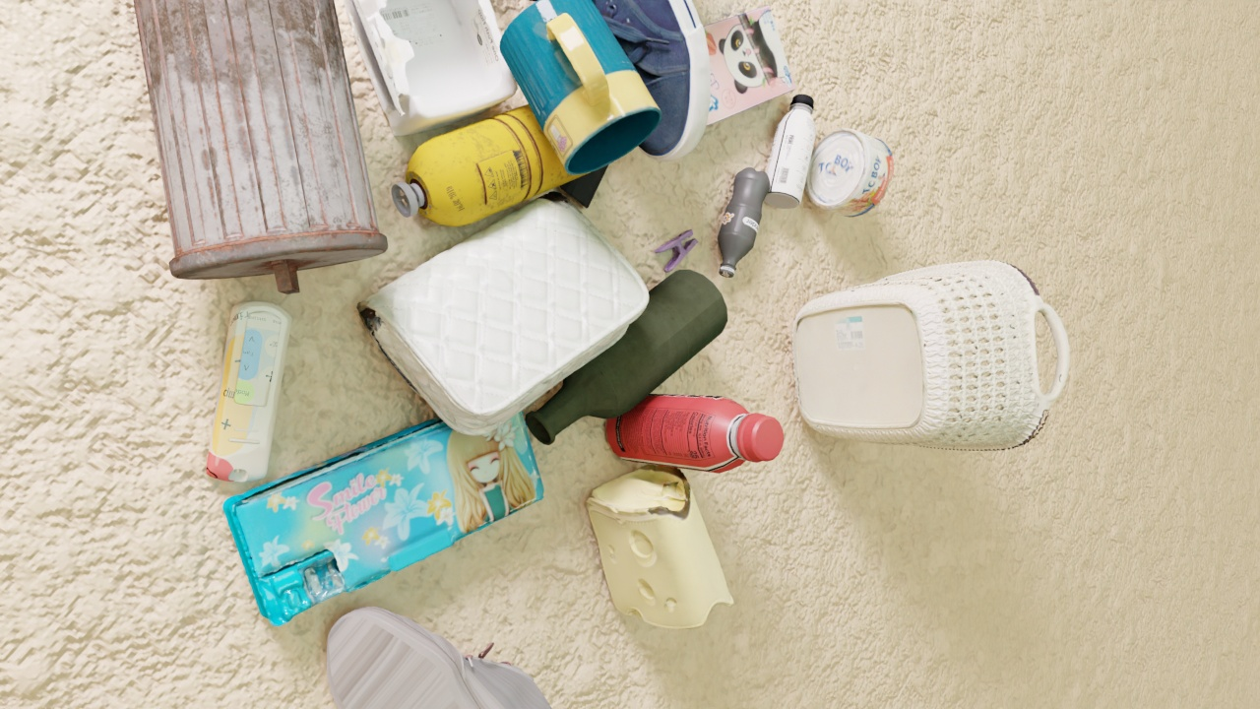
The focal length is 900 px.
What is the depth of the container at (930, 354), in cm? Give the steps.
Edge pixels: (792, 354), (1070, 354)
True span ≈ 27.1 cm
Span in pixels = 1070 - 792 = 278 px
Distance from the camera = focal length · true span / span in pixels = 900 · 27.1 / 278 = 87.7 cm
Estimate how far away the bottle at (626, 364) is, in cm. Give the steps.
Edge pixels: (535, 439), (715, 286)
True span ≈ 20.2 cm
Span in pixels = √((715 - 535)² + (439 - 286)²) = 236 px
Distance from the camera = focal length · true span / span in pixels = 900 · 20.2 / 236 = 77.0 cm
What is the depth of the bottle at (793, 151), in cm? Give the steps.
Edge pixels: (805, 94), (779, 208)
True span ≈ 11.9 cm
Span in pixels = √((805 - 779)² + (208 - 94)²) = 117 px
Distance from the camera = focal length · true span / span in pixels = 900 · 11.9 / 117 = 91.5 cm
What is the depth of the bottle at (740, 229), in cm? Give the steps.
Edge pixels: (754, 169), (725, 277)
True span ≈ 10.9 cm
Span in pixels = √((754 - 725)² + (277 - 169)²) = 112 px
Distance from the camera = focal length · true span / span in pixels = 900 · 10.9 / 112 = 87.6 cm
